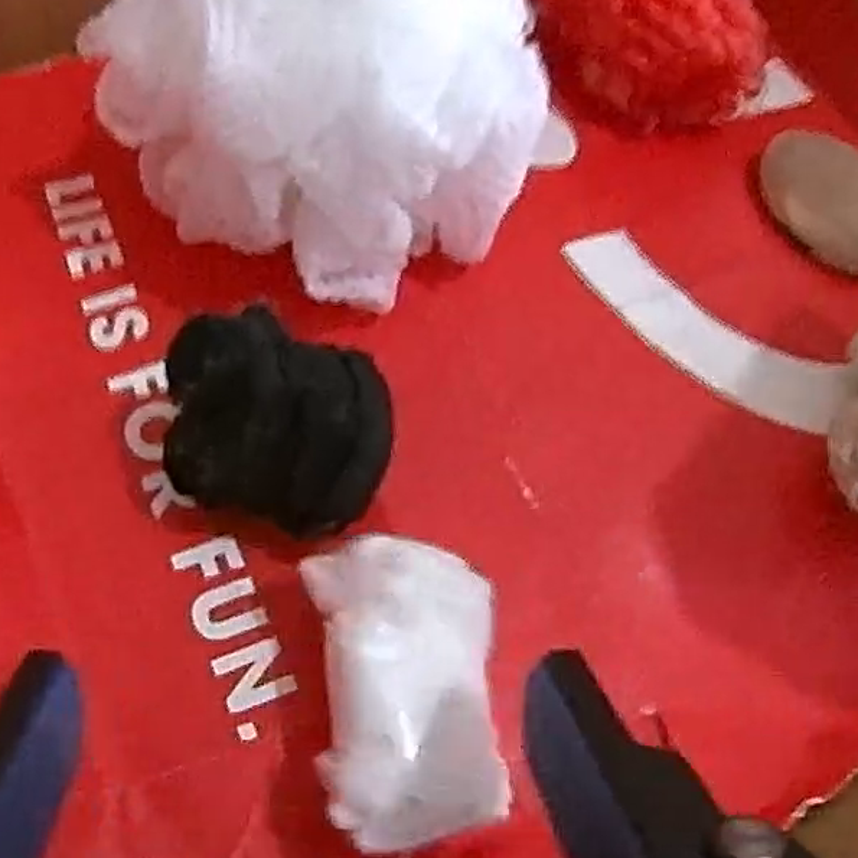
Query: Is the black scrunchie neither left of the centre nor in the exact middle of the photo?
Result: no
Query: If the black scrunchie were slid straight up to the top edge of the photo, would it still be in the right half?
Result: no
